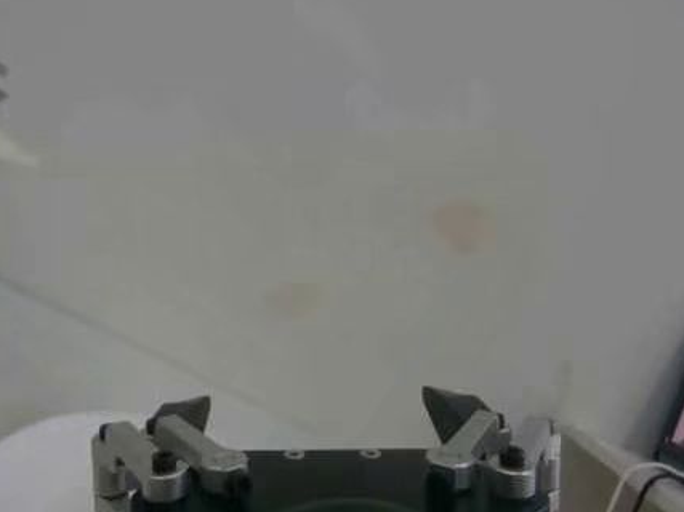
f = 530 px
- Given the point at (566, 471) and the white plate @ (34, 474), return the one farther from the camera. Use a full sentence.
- Depth comparison of the point at (566, 471) and the white plate @ (34, 474): the farther is the point at (566, 471).
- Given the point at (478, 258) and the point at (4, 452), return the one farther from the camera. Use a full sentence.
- Depth comparison of the point at (478, 258) and the point at (4, 452): the farther is the point at (478, 258).
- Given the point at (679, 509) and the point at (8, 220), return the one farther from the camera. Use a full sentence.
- Depth comparison of the point at (679, 509) and the point at (8, 220): the farther is the point at (8, 220).
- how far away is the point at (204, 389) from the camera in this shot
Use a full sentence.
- Looking through the camera, the point at (204, 389) is about 61.7 centimetres away.
